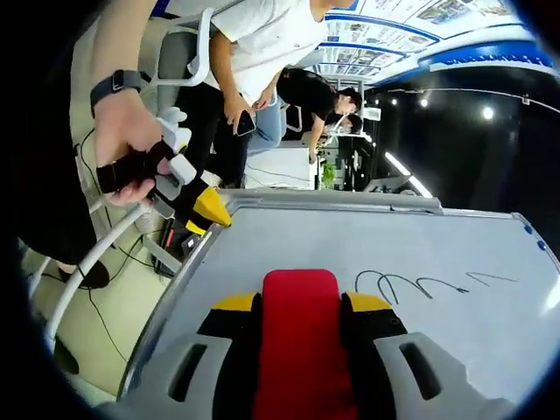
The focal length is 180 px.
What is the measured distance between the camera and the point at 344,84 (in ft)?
12.051

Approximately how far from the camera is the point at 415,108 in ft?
8.713

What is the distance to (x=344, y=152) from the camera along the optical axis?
4.714m

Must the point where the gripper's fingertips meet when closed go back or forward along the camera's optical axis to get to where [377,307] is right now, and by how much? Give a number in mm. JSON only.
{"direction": "back", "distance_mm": 46}

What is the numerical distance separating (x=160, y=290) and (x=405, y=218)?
115.7 centimetres

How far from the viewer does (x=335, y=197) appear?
0.790 ft

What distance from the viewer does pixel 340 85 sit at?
12.147 ft

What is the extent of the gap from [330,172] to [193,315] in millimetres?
3058

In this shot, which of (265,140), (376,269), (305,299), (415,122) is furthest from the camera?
(415,122)

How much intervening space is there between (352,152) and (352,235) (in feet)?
16.567

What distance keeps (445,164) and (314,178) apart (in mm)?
2186

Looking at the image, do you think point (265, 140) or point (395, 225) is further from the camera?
point (265, 140)

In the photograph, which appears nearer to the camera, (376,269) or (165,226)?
(376,269)

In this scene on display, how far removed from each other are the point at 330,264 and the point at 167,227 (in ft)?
3.448

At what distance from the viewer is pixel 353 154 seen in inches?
186.68

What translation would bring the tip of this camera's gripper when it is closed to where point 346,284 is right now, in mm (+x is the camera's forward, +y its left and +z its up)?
(7, -29, -2)

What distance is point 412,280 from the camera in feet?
0.420

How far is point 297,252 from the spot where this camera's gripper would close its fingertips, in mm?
47

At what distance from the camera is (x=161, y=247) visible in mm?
825

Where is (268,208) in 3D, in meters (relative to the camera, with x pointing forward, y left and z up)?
(0.239, 0.036, 0.005)

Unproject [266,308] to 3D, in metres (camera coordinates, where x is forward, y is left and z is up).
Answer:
(0.096, 0.017, -0.056)

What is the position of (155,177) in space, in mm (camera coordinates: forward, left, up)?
(156, 153, 38)

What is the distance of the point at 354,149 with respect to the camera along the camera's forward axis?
4.750m

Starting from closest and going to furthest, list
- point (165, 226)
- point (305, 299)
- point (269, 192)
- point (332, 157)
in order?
1. point (305, 299)
2. point (269, 192)
3. point (165, 226)
4. point (332, 157)

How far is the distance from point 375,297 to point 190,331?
0.128 metres

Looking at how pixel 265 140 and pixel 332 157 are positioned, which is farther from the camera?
pixel 332 157

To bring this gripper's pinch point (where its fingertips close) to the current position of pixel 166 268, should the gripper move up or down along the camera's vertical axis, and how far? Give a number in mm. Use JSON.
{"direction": "down", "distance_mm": 238}
